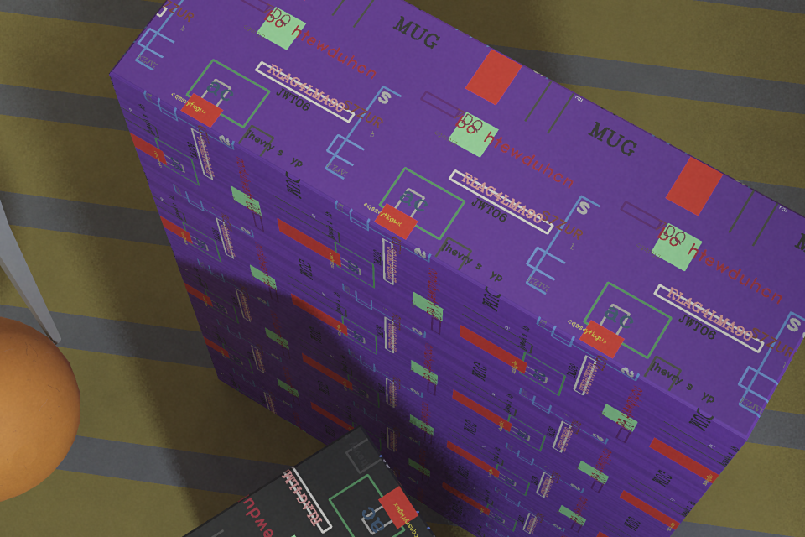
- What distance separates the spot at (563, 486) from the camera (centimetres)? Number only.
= 50.8
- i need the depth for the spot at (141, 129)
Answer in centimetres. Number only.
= 44.2
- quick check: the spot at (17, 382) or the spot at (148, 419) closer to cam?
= spot at (17, 382)
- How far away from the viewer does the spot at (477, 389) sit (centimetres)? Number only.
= 47.1
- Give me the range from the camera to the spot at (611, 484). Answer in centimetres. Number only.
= 47.6
